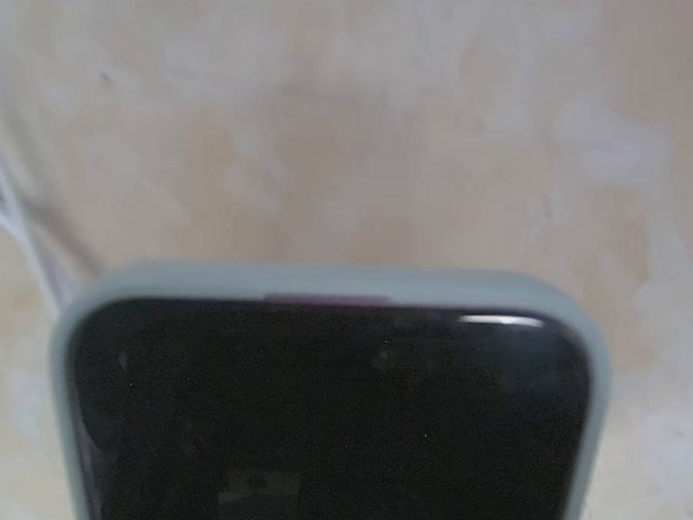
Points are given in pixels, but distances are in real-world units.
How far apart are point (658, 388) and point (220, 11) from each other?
0.420ft

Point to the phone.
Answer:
[330, 488]

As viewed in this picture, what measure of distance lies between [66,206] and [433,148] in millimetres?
86

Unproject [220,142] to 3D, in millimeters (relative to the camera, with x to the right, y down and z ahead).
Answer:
(-29, -24, 119)

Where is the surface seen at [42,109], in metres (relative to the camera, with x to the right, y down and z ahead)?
(-0.069, -0.031, 0.118)

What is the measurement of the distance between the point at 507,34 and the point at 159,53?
0.07m

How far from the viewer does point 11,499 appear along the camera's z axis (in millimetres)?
127

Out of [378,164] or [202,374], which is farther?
[378,164]

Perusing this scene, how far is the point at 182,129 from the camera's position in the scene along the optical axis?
0.389ft

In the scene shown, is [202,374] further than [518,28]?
No

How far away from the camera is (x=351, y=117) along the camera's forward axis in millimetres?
118

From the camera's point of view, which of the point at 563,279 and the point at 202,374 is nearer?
the point at 202,374

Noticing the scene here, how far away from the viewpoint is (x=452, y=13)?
0.12 m

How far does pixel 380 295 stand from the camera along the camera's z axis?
0.209ft

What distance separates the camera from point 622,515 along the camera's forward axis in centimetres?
12.6

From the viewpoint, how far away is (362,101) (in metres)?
0.12

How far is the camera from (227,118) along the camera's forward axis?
11.8 cm

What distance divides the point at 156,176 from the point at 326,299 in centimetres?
7.3
